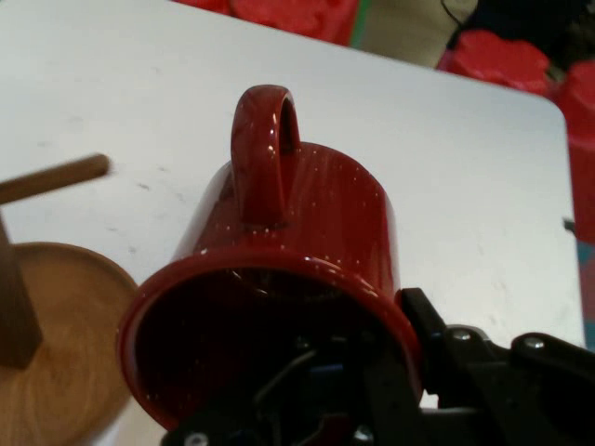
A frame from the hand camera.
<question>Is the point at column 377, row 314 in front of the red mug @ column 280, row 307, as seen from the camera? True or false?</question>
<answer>True.</answer>
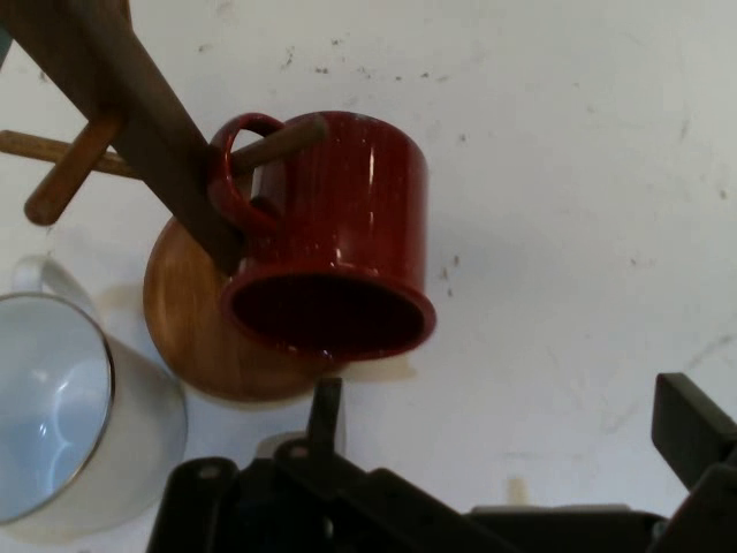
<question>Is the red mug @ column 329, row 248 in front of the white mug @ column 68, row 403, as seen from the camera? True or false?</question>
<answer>True.</answer>
